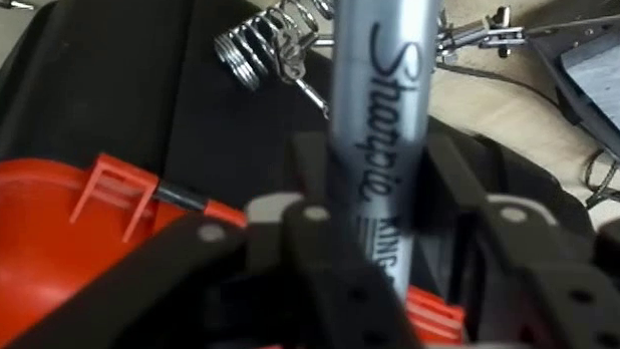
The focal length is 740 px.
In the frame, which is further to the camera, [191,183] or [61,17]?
[61,17]

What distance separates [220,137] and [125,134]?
45 mm

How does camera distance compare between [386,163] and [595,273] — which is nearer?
[595,273]

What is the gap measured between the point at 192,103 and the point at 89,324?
0.814 feet

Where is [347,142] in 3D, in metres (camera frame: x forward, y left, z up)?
(0.172, -0.008, 0.008)

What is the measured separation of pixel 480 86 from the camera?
19.92 inches

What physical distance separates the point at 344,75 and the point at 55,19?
247mm

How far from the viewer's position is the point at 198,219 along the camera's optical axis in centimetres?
12.2

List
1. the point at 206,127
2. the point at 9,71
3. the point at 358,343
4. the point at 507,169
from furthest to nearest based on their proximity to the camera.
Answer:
the point at 507,169 → the point at 9,71 → the point at 206,127 → the point at 358,343

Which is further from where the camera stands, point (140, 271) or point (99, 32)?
point (99, 32)

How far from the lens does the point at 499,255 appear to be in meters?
0.121

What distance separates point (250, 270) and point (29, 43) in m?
0.324

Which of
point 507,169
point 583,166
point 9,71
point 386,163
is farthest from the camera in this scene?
point 583,166

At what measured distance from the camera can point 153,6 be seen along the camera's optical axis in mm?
370

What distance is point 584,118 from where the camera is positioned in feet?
1.581

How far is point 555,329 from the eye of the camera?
97 mm

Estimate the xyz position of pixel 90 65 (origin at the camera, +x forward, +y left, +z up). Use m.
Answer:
(0.325, 0.100, 0.050)

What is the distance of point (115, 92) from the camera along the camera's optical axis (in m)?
0.321

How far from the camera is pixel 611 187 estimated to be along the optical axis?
1.968 ft

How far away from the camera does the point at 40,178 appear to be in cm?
28.4

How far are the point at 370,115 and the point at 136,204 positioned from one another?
0.510 ft

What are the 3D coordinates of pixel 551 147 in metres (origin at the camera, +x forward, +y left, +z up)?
(0.564, -0.177, 0.021)

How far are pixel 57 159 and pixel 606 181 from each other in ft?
1.340
